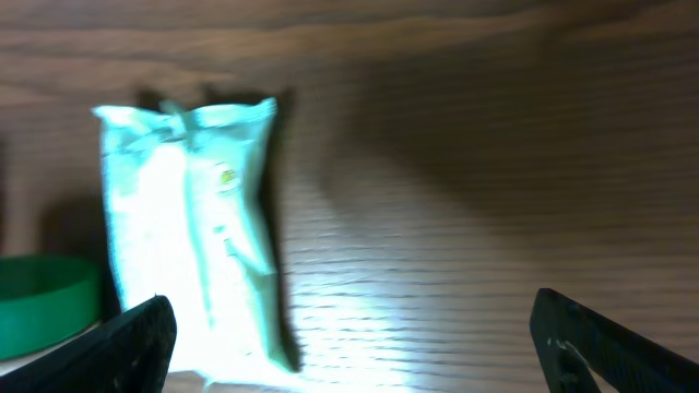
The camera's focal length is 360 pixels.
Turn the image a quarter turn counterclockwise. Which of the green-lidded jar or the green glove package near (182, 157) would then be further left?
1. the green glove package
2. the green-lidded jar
1
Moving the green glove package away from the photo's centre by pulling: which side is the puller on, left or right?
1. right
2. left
2
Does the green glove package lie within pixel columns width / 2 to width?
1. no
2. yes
1
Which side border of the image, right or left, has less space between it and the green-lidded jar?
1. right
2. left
2
